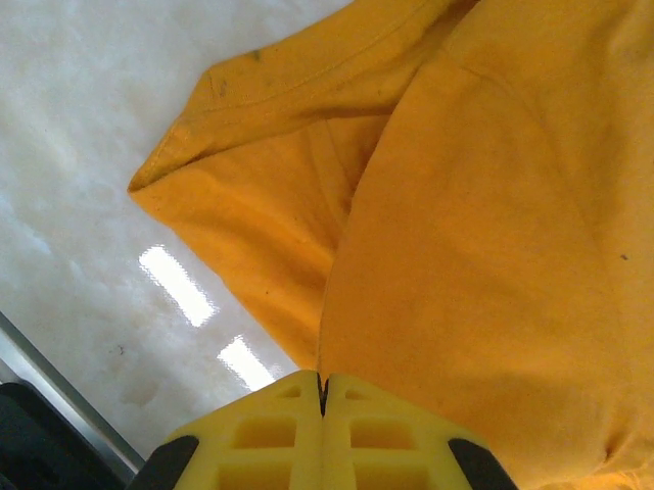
Along the viewing direction, how far away is the surface at 150,351, in centimeters? Roughly is fine.
About 19 cm
Check whether the distance from the camera to the surface at 220,446 is below 2.8 cm. Answer yes or no.
No
What's the range from the camera to the surface at 50,452, in centimeters? Roughly is fine.
About 19 cm
